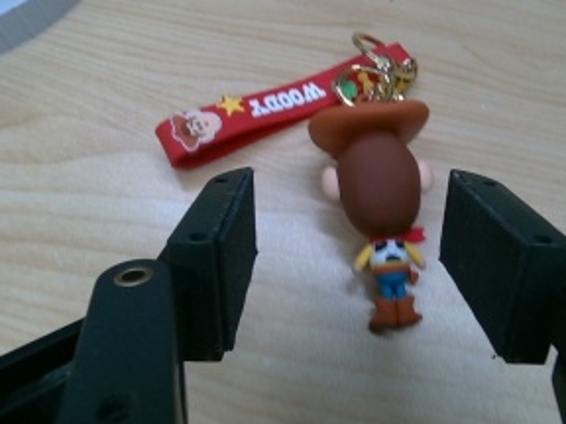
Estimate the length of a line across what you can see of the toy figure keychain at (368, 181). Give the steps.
Real span ≈ 3.6 cm
Opposite edges: (322, 185), (430, 178)
Apparent span = √((430 - 322)² + (185 - 178)²) = 108 px
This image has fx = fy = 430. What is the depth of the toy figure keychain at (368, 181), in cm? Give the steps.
Depth = focal length · real span / apparent span = 430 · 3.6 / 108 = 14.3 cm
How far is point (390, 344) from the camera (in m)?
0.129
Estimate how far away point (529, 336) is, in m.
0.076
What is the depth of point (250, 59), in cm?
18.9
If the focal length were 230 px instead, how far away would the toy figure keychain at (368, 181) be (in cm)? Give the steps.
Depth = focal length · real span / apparent span = 230 · 3.6 / 108 = 7.7 cm
